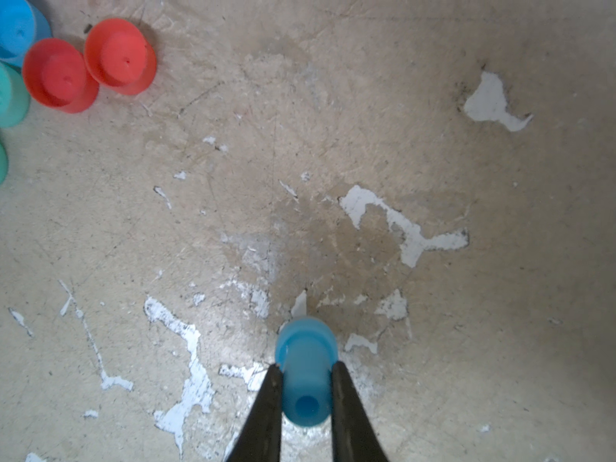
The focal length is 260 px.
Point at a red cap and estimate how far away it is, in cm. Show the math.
Location: (59, 82)
Endpoints: (29, 93), (84, 62)
Span in pixels = √((84 - 29)² + (93 - 62)²) = 63 px
Actual span ≈ 2.5 cm
Depth = focal length × actual span / span in pixels = 260 × 2.5 / 63 = 10.3 cm
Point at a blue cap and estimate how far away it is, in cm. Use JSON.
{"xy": [306, 355], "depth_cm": 9.2}
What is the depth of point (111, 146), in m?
0.12
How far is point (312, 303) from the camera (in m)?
0.12
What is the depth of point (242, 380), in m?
0.13
